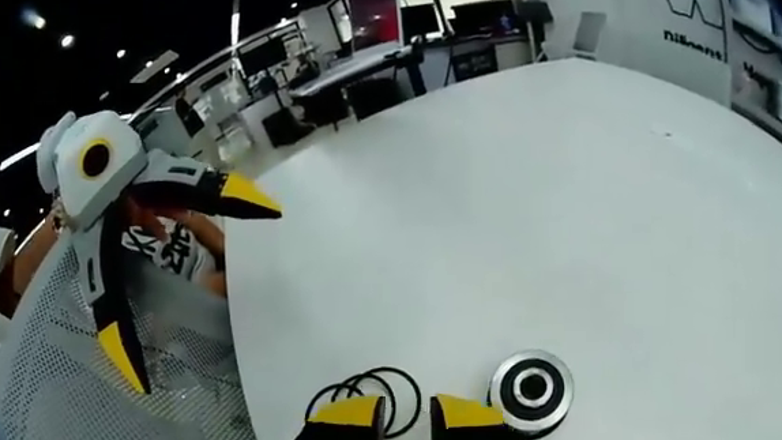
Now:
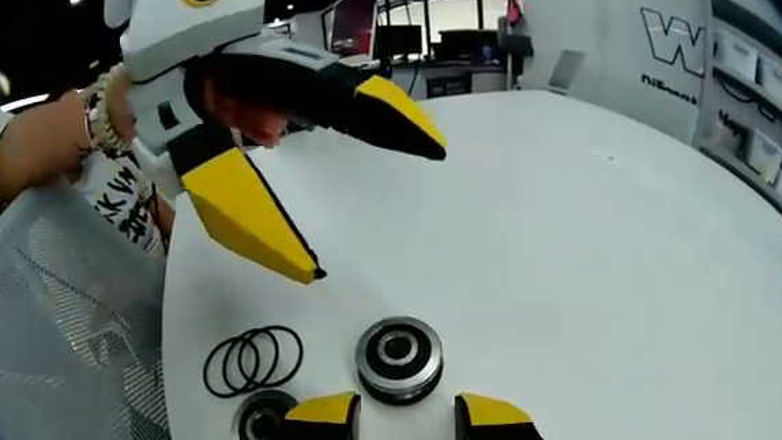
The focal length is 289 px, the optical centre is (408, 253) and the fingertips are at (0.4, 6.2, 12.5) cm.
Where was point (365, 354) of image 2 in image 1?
[499, 393]
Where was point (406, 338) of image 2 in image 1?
[541, 376]
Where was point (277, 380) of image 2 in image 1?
[396, 431]
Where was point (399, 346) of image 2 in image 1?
[535, 387]
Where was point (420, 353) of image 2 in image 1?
[555, 393]
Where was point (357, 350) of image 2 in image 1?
[489, 386]
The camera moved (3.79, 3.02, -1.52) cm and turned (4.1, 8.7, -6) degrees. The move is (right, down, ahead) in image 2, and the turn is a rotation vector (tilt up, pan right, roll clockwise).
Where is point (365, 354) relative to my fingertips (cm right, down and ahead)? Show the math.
Match in image 1: (499, 393)
Lens distortion: too large to triangulate
Depth: about 13.2 cm
Right of the camera: about -2.1 cm
Down from the camera: about 4.9 cm
Offset = (right, down, depth) - fingertips = (-2.1, 4.9, 13.2) - (0.4, 6.2, 12.5) = (-2.5, -1.3, 0.7) cm
Between the fingers? maybe
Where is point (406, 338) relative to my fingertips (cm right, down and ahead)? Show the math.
Match in image 1: (541, 376)
Lens distortion: too large to triangulate
Depth: about 13.6 cm
Right of the camera = (x - centre x) * depth / focal length = (406 - 408) * 13.6 / 289 = -0.1 cm
Down from the camera = (y - centre y) * depth / focal length = (338 - 253) * 13.6 / 289 = 4.0 cm
Offset = (right, down, depth) - fingertips = (-0.1, 4.0, 13.6) - (0.4, 6.2, 12.5) = (-0.5, -2.2, 1.1) cm
Between the fingers? no
